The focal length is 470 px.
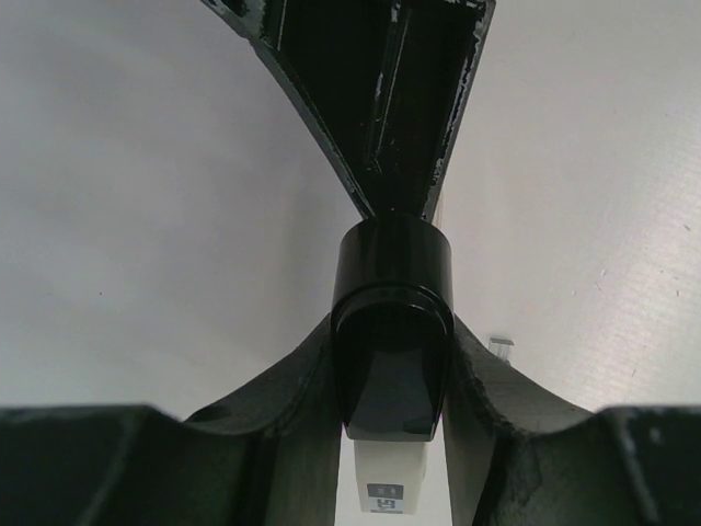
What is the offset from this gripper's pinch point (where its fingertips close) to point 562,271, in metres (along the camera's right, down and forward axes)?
(0.108, -0.014, 0.110)

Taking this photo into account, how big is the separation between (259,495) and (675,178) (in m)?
0.273

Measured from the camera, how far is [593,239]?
0.253 meters

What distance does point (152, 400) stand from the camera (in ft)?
1.038

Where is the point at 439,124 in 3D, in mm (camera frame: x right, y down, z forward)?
(26, -40, 135)

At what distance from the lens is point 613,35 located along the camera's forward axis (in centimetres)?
24.0

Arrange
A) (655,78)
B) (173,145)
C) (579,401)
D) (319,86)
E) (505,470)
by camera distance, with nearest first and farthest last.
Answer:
(505,470)
(319,86)
(655,78)
(579,401)
(173,145)

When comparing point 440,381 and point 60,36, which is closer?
point 440,381

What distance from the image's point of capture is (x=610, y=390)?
0.854 ft

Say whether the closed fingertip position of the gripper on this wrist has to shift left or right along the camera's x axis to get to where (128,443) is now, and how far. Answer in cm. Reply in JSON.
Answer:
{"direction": "left", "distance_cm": 3.1}

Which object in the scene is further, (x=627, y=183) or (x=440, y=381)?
(x=627, y=183)

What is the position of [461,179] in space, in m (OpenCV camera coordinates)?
(0.064, -0.047, 0.264)

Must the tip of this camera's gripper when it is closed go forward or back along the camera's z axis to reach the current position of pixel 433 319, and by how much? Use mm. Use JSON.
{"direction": "back", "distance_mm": 50}

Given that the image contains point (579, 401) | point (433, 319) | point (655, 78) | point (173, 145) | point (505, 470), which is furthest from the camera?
point (173, 145)

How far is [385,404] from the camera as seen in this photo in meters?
0.111

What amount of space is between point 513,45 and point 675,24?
8.5 centimetres

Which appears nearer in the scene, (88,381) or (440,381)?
(440,381)

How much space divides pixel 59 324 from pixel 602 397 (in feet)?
1.121

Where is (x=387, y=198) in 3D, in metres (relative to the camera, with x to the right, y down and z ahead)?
(0.012, -0.020, 0.148)

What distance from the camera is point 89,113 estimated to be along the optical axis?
0.993 ft

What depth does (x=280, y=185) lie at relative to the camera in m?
0.285

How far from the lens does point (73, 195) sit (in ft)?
1.019

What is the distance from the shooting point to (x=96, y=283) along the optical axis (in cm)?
31.4

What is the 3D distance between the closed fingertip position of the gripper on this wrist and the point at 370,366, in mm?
45

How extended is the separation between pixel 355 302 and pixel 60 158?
28.4 centimetres

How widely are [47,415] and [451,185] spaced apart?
0.249m
